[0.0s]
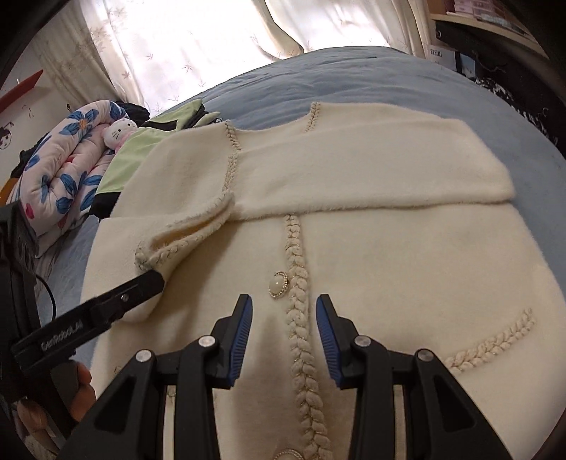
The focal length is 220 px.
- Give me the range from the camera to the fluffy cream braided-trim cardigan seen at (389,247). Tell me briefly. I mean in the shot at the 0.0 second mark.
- Its depth is about 0.159 m.
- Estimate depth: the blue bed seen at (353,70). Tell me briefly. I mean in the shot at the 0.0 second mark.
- Somewhere near 0.469 m.
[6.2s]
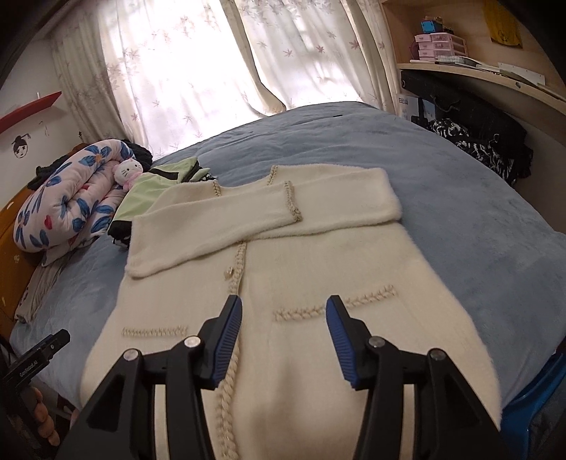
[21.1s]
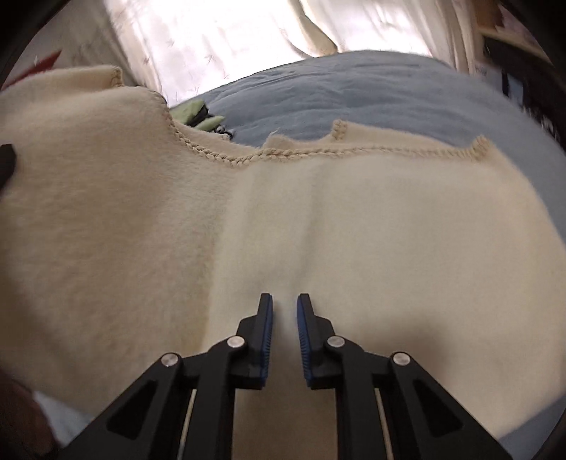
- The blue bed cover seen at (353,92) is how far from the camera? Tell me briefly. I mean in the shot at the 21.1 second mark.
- Estimated at 0.363 m.
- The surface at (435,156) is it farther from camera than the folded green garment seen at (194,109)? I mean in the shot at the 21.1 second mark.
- nope
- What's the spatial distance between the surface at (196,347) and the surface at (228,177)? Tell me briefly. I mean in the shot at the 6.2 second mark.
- I get 0.626 m.
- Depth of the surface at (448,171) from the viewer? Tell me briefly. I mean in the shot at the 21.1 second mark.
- Maybe 0.166 m.
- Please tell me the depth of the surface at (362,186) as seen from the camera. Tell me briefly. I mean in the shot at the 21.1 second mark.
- Looks like 0.164 m.
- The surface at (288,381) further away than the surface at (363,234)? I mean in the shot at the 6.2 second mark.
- nope
